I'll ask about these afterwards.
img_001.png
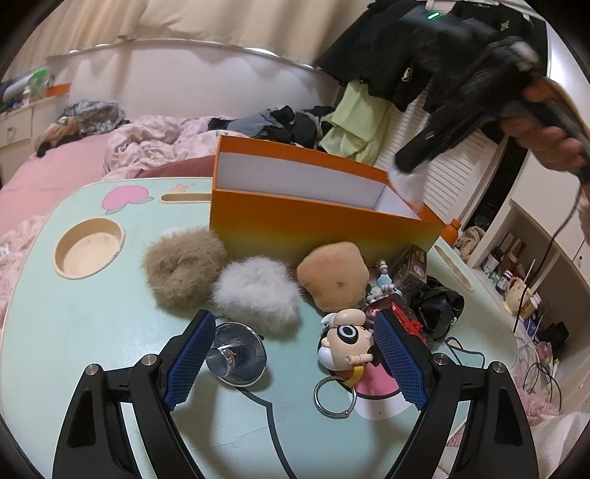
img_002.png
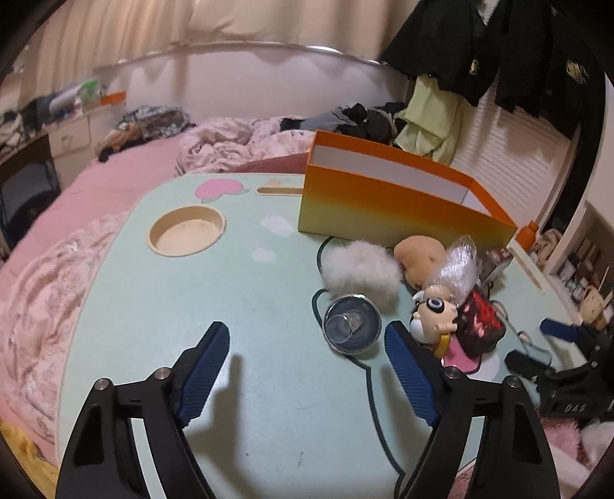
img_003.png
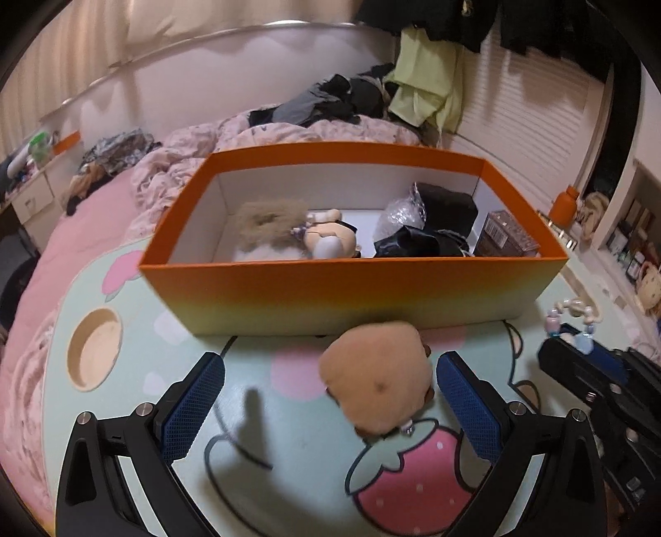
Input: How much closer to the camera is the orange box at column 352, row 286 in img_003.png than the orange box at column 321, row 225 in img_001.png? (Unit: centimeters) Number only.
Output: 5.9
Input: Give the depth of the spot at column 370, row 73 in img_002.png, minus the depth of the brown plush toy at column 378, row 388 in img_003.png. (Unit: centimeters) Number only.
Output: 98.5
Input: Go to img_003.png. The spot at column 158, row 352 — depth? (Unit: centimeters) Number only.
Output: 13.7
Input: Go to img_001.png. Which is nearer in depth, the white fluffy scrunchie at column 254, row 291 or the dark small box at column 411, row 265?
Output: white fluffy scrunchie
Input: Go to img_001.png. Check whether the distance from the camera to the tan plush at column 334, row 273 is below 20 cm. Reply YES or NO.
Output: YES
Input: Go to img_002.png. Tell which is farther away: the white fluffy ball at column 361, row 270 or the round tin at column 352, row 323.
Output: white fluffy ball
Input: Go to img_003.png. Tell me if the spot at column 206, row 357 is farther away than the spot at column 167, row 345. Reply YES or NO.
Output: NO
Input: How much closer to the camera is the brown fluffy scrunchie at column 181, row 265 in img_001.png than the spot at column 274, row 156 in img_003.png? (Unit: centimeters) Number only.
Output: 5.3
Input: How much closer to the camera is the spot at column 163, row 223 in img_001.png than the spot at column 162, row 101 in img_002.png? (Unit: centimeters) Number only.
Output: 81.7
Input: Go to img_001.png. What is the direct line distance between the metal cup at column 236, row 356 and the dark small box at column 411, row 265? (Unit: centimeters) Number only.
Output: 16.1
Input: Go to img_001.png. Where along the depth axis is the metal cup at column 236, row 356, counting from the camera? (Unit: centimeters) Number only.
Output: 10.5
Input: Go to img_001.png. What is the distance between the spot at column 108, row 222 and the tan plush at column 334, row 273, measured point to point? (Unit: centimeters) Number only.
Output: 20.8
